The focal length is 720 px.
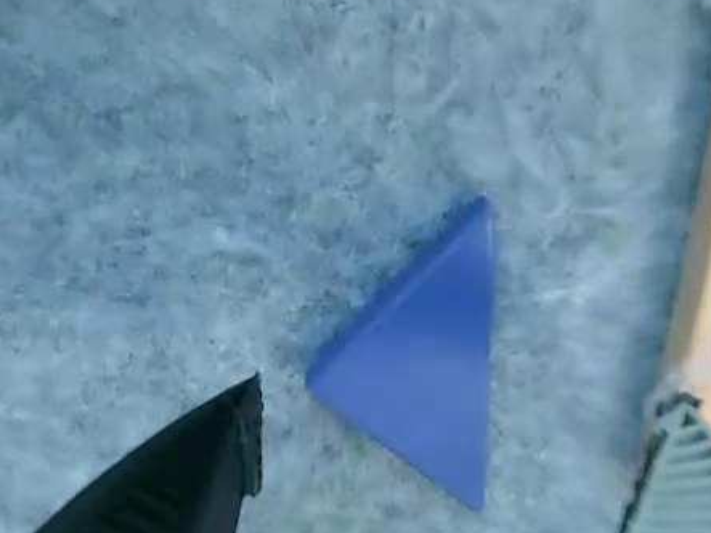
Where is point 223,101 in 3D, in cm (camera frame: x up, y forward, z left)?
(2.7, 11.9, 2.2)

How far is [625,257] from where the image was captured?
0.439 feet

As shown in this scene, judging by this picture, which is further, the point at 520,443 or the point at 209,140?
the point at 520,443

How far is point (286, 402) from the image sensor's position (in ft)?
0.463

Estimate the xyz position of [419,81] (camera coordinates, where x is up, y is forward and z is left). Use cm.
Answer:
(3.0, 12.0, -1.0)

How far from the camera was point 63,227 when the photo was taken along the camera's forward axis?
0.125 metres

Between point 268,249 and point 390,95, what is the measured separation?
34 millimetres

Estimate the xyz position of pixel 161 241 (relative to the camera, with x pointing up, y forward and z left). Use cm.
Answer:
(0.4, 12.7, 3.5)

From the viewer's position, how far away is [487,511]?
0.509ft

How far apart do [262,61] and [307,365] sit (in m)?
0.056

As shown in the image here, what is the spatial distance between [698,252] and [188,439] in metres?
0.091

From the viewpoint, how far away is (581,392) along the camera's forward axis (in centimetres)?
14.4

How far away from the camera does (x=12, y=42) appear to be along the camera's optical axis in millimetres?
113

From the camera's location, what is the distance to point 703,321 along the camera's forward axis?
13.2 cm

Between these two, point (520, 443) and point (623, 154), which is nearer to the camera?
point (623, 154)

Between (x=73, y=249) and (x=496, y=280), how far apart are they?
0.076 m

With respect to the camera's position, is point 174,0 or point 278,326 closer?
point 174,0

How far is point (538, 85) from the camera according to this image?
12.1 cm

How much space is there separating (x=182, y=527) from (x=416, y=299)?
0.056m

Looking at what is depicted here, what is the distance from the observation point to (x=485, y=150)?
0.409ft

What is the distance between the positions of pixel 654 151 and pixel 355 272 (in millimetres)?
54
